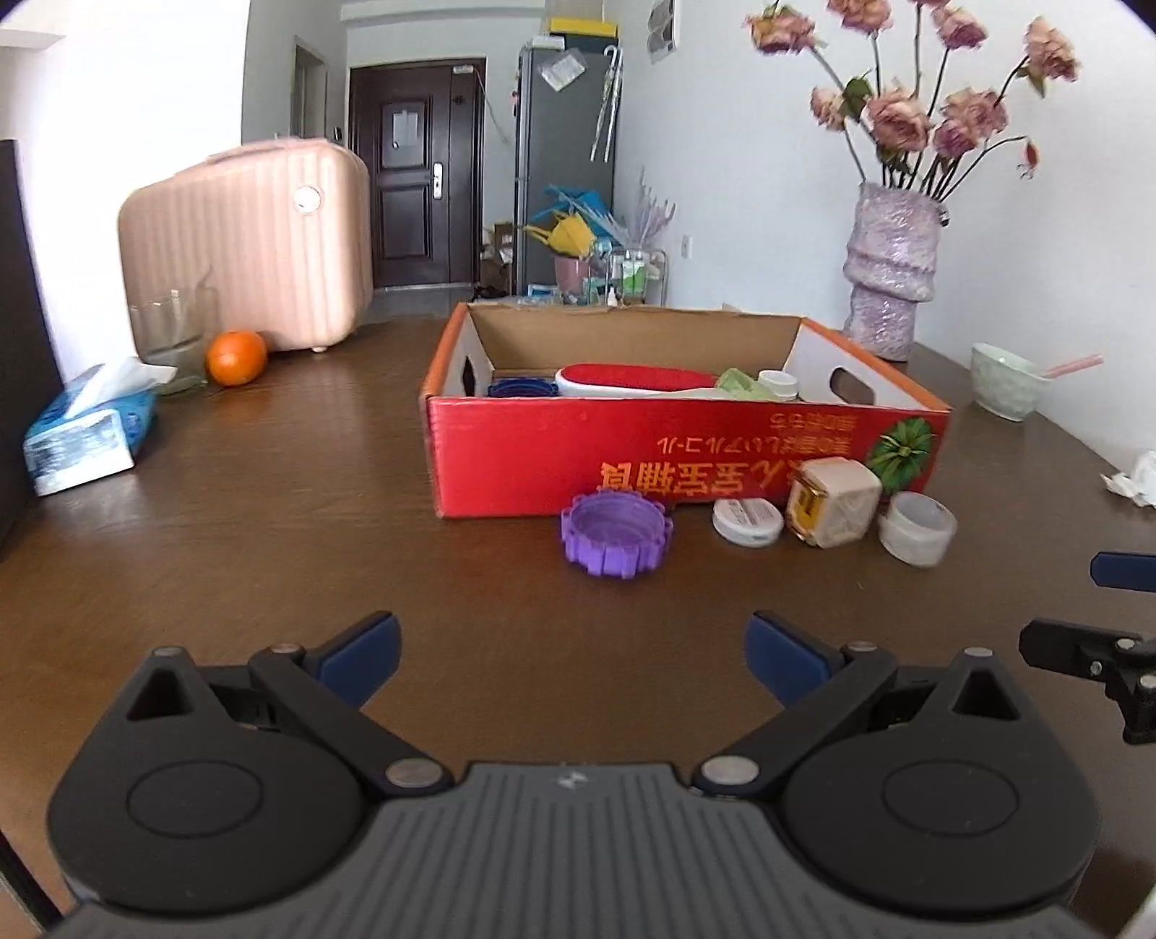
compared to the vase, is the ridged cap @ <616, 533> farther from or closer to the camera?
closer
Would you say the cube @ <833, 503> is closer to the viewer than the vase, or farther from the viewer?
closer
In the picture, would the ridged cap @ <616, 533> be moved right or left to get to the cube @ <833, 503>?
right
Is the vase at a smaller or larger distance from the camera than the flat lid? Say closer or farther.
farther
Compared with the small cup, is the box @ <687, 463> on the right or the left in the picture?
left
